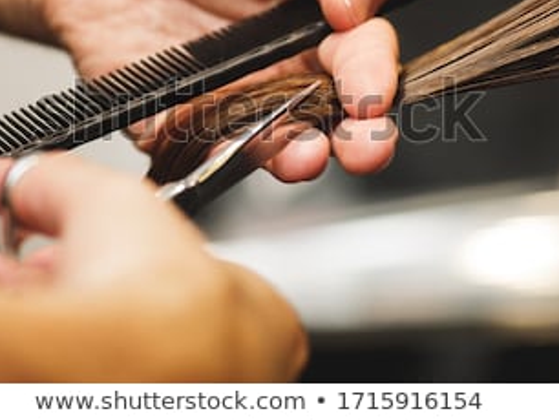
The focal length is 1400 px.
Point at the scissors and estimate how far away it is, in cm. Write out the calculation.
Pixel: (201, 176)
Edges: (0, 227), (307, 125)
Size in pixels = √((307 − 0)² + (227 − 125)²) = 324 px
True size ≈ 9.5 cm
Depth = focal length × true size ÷ size in pixels = 1400 × 9.5 ÷ 324 = 41.0 cm
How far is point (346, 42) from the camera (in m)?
0.45
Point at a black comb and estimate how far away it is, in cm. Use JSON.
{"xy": [156, 83], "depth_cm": 44.6}
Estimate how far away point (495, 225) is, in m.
0.56
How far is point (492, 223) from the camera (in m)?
0.56
